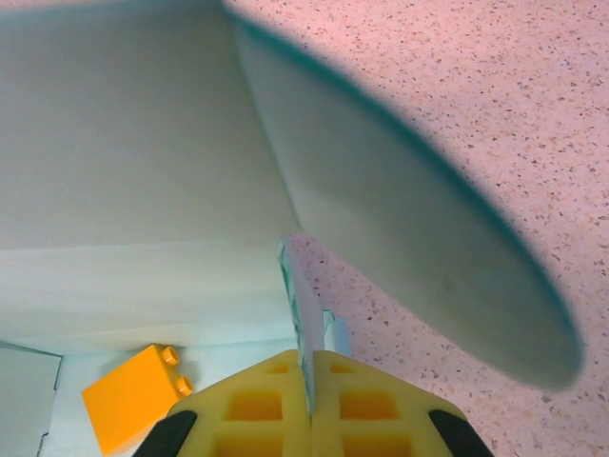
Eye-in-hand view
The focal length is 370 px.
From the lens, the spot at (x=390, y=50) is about 26.4 centimetres away.
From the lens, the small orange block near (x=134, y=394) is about 16.5 centimetres away.
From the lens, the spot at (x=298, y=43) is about 27.6 centimetres away.
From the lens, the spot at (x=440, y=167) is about 22.1 centimetres away.
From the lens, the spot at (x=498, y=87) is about 24.1 centimetres away.
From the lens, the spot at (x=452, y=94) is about 24.2 centimetres away.
